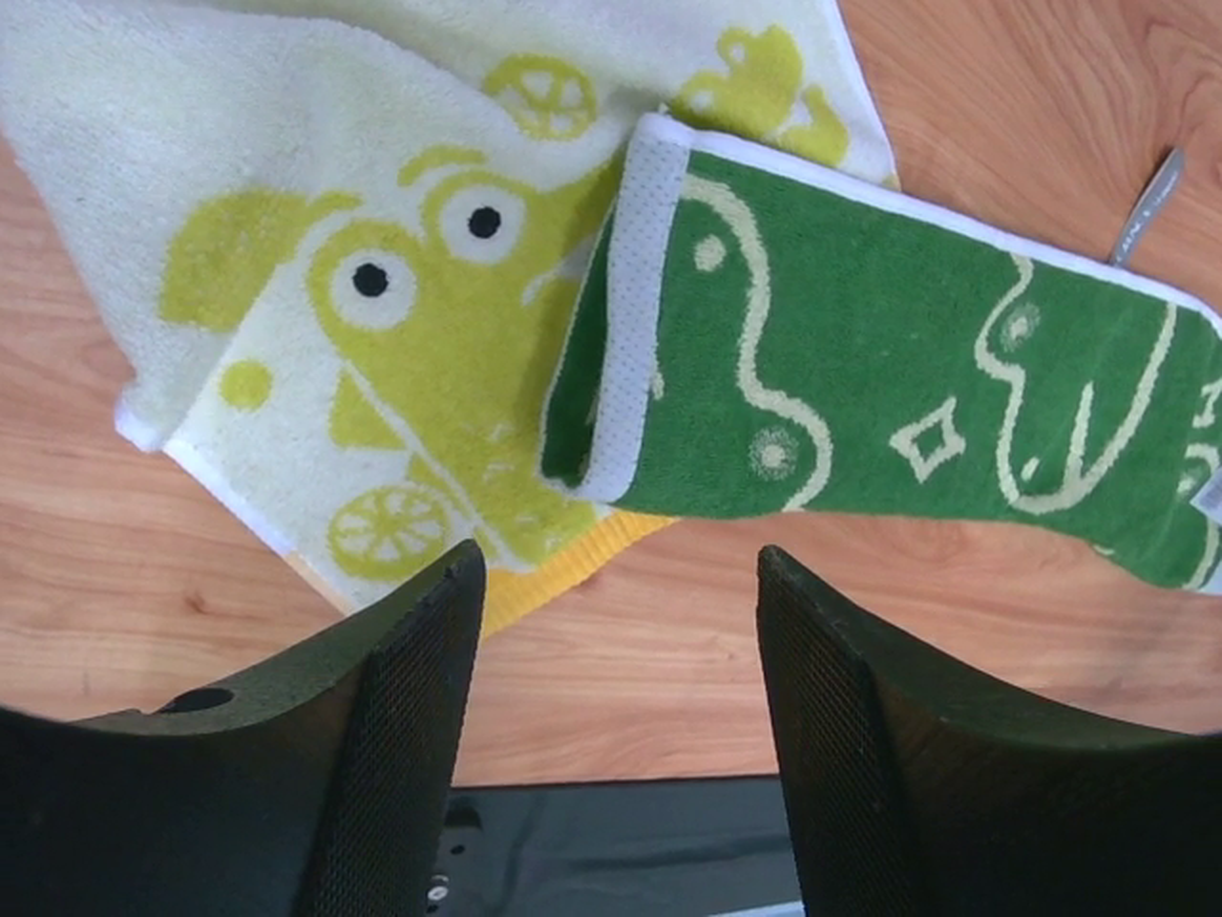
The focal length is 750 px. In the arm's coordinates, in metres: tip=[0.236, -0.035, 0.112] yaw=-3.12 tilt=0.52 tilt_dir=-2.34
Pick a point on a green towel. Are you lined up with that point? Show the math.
Green towel: pixel (799, 335)
Where the gripper would land: (498, 381)
Gap right in the picture ≈ 0.103 m
Gap up in the picture ≈ 0.005 m
Picture right, in the arm's axes = (cos(yaw), sin(yaw)) = (cos(-3.12), sin(-3.12)) = (-1.000, -0.022)
Picture up, in the arm's axes = (-sin(yaw), cos(yaw)) = (0.022, -1.000)
Move = gap right × picture right + gap up × picture up = 0.103 × (-1.000, -0.022) + 0.005 × (0.022, -1.000) = (-0.103, -0.007) m
New position = tip + move = (0.236, -0.035) + (-0.103, -0.007) = (0.133, -0.042) m
Distance to move = √((-0.103)² + (-0.007)²) = 0.103 m
Lined up (within 0.02 m)? 0.103 ≥ 0.02, so no
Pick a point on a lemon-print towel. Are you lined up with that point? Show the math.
Lemon-print towel: pixel (329, 209)
Where the gripper would land: (498, 381)
Gap right in the picture ≈ -0.041 m
Gap up in the picture ≈ 0.054 m
Picture right, in the arm's axes = (cos(yaw), sin(yaw)) = (cos(-3.12), sin(-3.12)) = (-1.000, -0.022)
Picture up, in the arm's axes = (-sin(yaw), cos(yaw)) = (0.022, -1.000)
Move = gap right × picture right + gap up × picture up = -0.041 × (-1.000, -0.022) + 0.054 × (0.022, -1.000) = (0.042, -0.053) m
New position = tip + move = (0.236, -0.035) + (0.042, -0.053) = (0.278, -0.088) m
Distance to move = √(0.042² + (-0.053)²) = 0.068 m
Lined up (within 0.02 m)? 0.068 ≥ 0.02, so no
